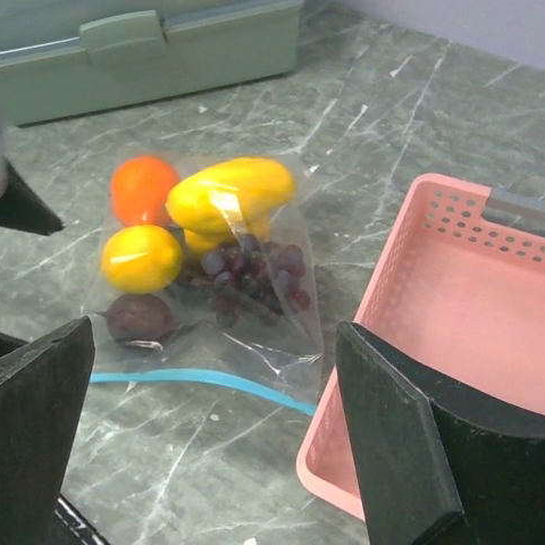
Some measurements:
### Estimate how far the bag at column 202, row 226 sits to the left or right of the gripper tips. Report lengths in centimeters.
left 2.3 centimeters

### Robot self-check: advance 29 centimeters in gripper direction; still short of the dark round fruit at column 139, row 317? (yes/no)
no

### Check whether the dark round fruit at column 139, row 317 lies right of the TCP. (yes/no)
no

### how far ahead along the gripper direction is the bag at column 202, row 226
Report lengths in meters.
approximately 0.229 meters

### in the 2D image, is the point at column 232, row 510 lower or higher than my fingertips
lower

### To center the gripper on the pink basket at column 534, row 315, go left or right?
right

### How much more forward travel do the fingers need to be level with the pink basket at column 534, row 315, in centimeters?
approximately 18.0 centimeters

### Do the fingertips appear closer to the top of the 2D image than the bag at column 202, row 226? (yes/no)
no

